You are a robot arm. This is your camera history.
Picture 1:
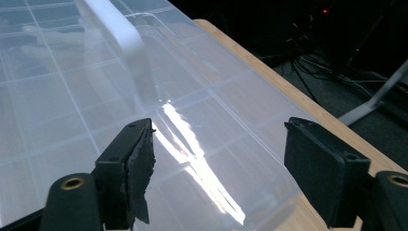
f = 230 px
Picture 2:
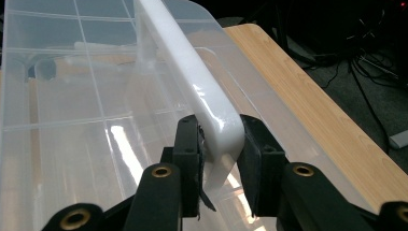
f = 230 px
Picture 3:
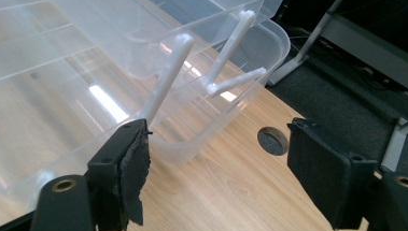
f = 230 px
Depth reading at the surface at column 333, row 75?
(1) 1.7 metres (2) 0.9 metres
(1) 1.7 metres
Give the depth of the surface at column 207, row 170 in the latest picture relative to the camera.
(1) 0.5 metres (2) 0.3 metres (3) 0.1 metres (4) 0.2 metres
(2) 0.3 metres
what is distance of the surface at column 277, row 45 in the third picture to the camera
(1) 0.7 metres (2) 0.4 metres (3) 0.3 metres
(3) 0.3 metres
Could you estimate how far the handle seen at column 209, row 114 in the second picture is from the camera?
0.1 metres
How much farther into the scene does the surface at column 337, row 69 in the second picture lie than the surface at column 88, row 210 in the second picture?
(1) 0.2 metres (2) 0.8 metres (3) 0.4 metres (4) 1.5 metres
(4) 1.5 metres
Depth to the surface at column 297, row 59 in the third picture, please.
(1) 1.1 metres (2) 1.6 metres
(2) 1.6 metres
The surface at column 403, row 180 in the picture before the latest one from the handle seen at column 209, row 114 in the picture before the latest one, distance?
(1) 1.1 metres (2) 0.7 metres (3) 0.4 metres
(3) 0.4 metres
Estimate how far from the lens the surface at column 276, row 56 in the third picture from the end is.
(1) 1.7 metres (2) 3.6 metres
(1) 1.7 metres
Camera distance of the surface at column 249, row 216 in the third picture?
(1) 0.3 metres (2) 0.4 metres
(1) 0.3 metres
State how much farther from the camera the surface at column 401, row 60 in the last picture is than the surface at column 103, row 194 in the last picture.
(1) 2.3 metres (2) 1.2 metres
(2) 1.2 metres
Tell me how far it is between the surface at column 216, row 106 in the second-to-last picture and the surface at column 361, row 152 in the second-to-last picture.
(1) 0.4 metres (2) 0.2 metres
(1) 0.4 metres
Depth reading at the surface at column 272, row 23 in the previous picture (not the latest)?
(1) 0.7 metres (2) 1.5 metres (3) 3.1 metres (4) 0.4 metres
(2) 1.5 metres
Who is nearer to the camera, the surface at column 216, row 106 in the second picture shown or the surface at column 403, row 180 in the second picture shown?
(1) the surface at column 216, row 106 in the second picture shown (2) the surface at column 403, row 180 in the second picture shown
(1) the surface at column 216, row 106 in the second picture shown
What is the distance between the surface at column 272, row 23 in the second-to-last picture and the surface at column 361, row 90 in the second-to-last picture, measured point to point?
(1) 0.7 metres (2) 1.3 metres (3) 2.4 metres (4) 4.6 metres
(1) 0.7 metres
